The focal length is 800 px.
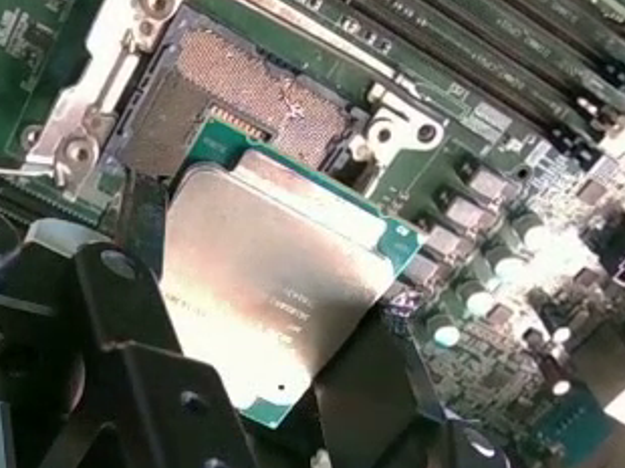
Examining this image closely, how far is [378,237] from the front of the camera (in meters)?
0.147

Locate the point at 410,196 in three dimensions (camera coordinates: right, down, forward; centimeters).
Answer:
(2.8, -1.0, 24.3)

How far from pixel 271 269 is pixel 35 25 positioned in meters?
0.109

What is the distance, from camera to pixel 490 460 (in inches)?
4.74

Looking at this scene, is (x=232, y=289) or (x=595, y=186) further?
(x=595, y=186)

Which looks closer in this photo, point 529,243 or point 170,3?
point 170,3

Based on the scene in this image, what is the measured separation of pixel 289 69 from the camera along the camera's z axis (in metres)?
0.219

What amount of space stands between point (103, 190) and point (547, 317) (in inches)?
5.62

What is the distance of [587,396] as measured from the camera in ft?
0.921

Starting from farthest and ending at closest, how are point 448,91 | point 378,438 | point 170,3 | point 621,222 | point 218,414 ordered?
1. point 621,222
2. point 448,91
3. point 170,3
4. point 378,438
5. point 218,414

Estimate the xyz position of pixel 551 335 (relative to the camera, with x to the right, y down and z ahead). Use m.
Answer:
(0.074, 0.032, 0.259)

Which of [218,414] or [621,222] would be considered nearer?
[218,414]

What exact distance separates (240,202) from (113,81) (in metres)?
0.088

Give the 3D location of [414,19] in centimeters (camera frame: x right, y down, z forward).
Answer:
(2.5, -5.4, 21.8)

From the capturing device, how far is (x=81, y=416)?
90 mm

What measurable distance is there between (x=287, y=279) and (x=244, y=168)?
0.88 inches

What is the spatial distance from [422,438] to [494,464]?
0.013 meters

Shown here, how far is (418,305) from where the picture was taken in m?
0.259

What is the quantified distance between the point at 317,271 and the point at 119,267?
0.047 m

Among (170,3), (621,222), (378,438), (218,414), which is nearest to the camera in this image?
(218,414)

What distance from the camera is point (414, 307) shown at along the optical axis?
0.258m

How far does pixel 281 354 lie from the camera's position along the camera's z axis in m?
0.154

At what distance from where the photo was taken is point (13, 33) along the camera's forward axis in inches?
8.21
